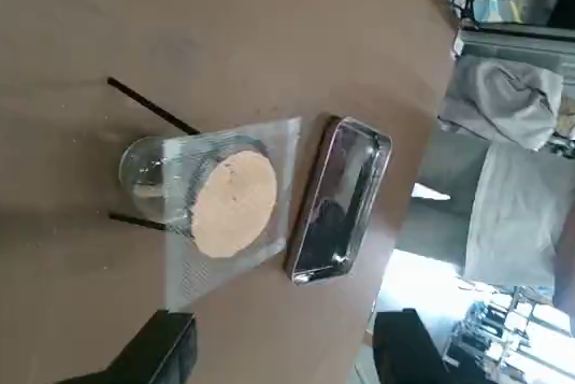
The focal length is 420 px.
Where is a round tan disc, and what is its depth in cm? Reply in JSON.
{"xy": [236, 198], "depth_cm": 30.0}
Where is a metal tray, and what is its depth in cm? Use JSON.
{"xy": [331, 225], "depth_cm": 69.7}
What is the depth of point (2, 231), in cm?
30.0
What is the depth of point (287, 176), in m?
0.35
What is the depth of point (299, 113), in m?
0.54
